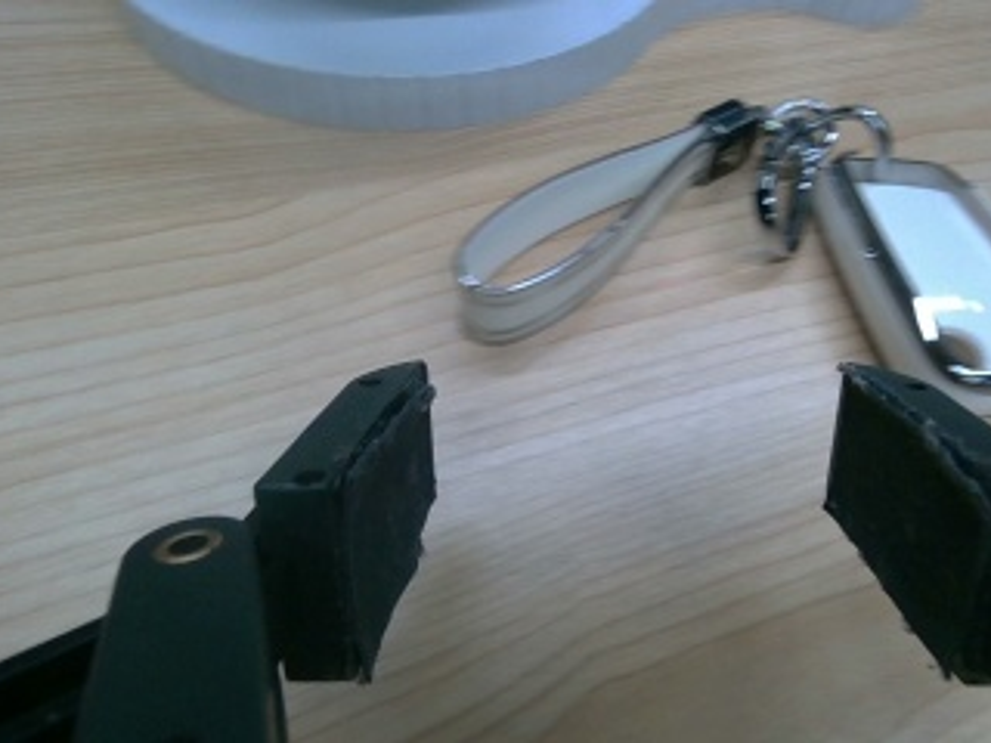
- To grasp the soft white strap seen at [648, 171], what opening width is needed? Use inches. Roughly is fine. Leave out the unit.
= 1
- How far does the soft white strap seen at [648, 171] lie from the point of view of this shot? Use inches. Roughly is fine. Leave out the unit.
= 6
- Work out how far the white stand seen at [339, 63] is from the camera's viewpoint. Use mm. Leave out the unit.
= 161
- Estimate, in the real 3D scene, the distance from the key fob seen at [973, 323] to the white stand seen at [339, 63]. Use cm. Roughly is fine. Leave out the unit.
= 15
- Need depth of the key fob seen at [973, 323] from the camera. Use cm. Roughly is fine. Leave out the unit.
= 14
